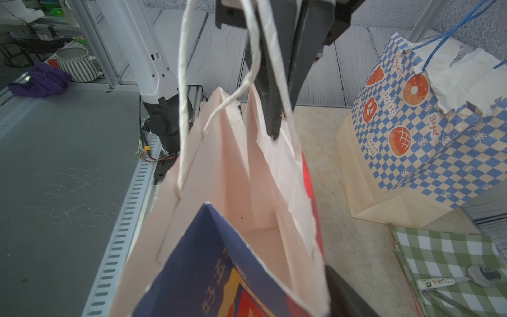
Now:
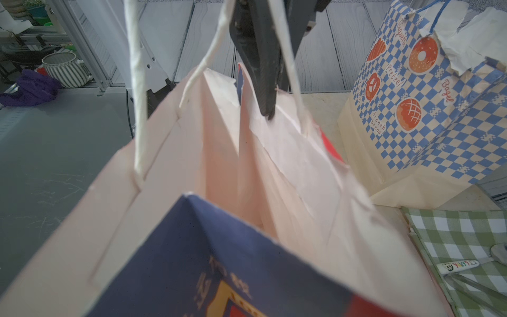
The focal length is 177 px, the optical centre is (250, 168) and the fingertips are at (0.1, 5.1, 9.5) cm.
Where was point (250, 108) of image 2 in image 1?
[258, 125]
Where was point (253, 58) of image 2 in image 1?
[264, 84]
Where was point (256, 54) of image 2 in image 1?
[266, 80]
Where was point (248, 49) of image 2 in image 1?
[259, 75]
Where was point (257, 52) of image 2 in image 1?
[267, 78]
